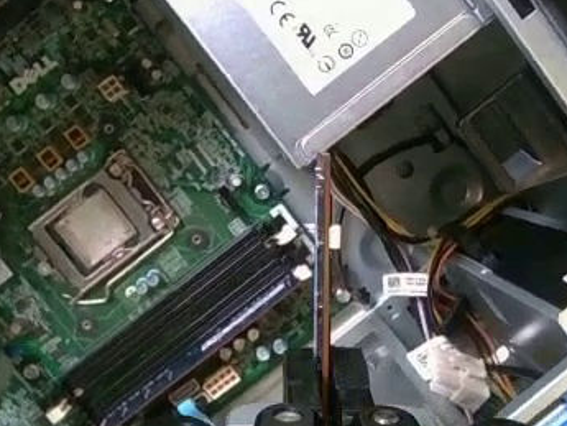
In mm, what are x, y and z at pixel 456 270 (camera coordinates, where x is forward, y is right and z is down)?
(327, 86, 28)

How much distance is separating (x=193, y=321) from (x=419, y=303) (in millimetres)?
120

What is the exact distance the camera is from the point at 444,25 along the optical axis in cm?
20.7

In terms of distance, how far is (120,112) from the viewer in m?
0.34

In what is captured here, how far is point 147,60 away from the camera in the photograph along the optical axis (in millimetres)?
326

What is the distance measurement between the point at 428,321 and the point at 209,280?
0.388 ft

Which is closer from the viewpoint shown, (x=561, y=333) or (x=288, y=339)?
(x=561, y=333)

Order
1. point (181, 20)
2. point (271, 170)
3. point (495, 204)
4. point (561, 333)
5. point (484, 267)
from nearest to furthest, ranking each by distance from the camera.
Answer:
point (181, 20), point (561, 333), point (484, 267), point (495, 204), point (271, 170)

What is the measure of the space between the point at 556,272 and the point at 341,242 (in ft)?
0.46

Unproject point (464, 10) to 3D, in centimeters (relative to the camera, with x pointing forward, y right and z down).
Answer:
(20.7, 5.8, -6.5)

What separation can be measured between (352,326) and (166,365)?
0.341 feet

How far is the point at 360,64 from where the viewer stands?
0.21 meters

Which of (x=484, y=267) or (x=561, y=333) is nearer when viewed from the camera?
(x=561, y=333)

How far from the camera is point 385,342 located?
355 millimetres

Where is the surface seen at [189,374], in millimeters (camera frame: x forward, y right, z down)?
(351, -50, 85)

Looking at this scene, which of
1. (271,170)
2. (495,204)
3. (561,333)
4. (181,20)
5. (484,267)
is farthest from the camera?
(271,170)

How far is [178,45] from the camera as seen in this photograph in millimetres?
342

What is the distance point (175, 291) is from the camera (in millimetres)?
347

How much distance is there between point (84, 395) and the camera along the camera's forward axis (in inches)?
13.76

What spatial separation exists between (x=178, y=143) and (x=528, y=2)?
0.652 ft

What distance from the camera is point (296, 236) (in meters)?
0.34

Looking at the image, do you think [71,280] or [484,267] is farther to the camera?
[71,280]

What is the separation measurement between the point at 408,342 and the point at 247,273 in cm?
10.0
